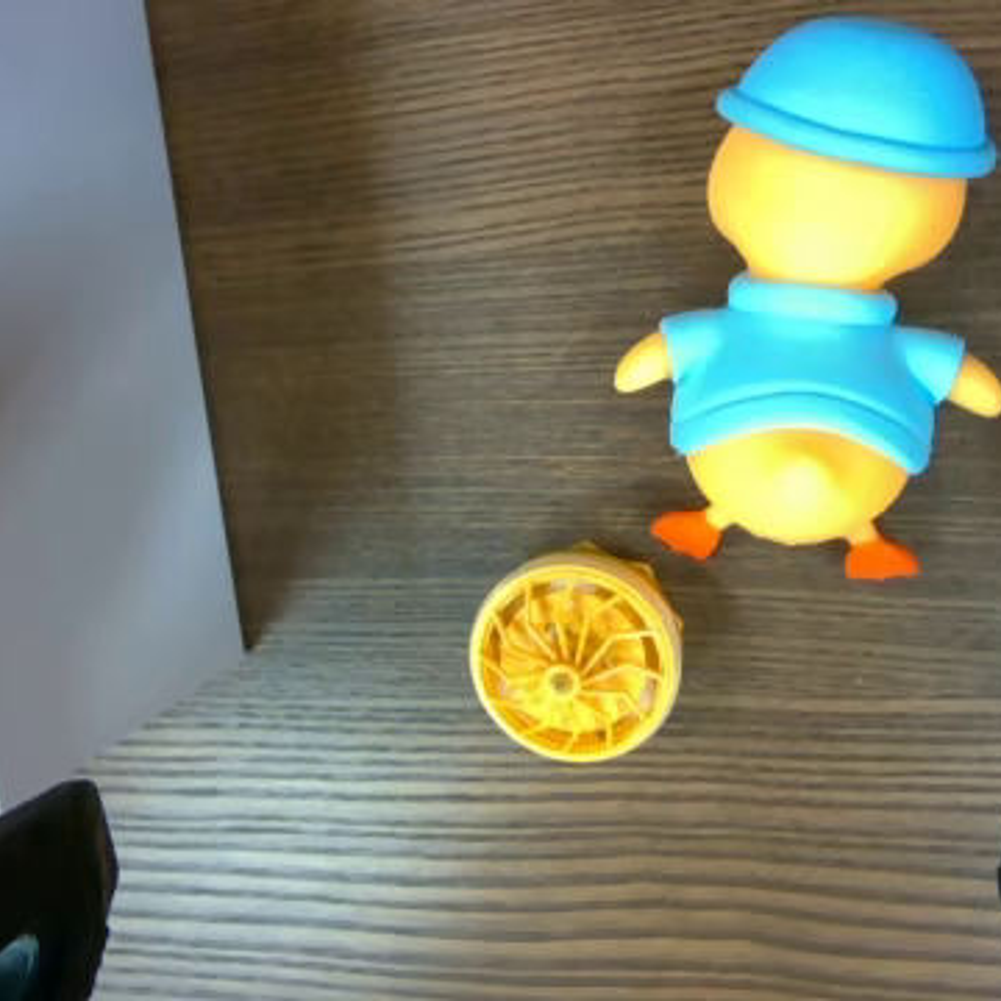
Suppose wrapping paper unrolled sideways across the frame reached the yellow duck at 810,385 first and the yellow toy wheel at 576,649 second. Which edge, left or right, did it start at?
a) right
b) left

a) right

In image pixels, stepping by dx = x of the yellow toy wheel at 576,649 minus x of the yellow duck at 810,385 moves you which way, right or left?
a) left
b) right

a) left

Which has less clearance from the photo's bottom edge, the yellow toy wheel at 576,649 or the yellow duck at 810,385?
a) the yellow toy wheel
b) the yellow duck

a) the yellow toy wheel

